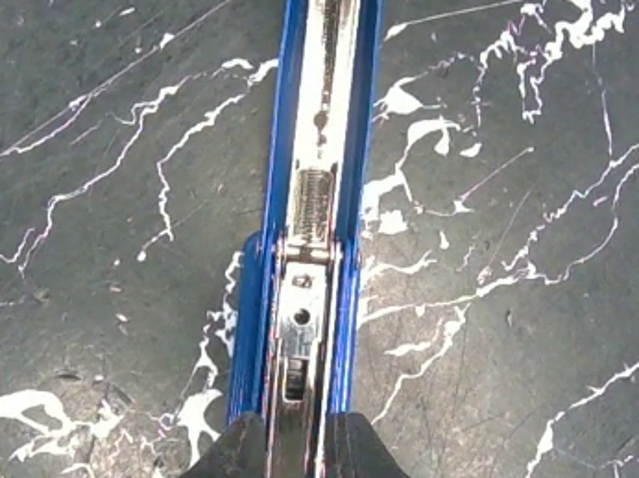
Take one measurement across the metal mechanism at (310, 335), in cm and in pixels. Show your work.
Actual size ≈ 1.6 cm
Opposite edges: (269, 332), (336, 337)
Size in the image = √((336 - 269)² + (337 - 332)²) = 67 px
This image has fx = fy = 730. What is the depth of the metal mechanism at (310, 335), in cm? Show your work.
Depth = focal length × actual size / size in the image = 730 × 1.6 / 67 = 17.4 cm
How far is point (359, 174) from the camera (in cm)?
17.8
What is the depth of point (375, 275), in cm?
20.5
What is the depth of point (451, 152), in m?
0.205
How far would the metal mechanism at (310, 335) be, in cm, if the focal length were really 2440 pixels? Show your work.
Depth = focal length × actual size / size in the image = 2440 × 1.6 / 67 = 58.3 cm
